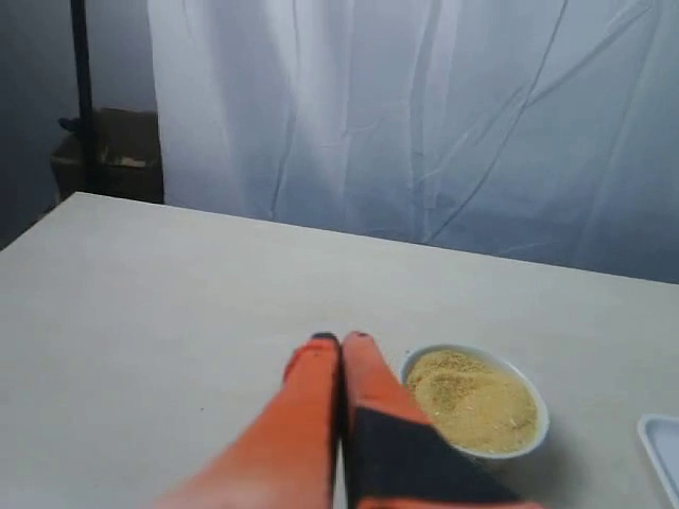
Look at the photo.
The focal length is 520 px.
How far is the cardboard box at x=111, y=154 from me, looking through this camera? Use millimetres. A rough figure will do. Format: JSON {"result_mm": 945}
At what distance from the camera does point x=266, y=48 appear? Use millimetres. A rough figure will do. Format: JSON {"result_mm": 781}
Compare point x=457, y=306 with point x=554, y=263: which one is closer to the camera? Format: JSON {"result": "point x=457, y=306"}
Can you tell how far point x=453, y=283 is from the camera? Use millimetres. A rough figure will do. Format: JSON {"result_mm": 689}
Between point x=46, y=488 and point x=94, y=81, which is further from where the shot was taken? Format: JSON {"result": "point x=94, y=81"}
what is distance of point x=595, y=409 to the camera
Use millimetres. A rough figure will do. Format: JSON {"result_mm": 525}
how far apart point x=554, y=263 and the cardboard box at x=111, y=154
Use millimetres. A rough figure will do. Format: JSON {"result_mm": 800}
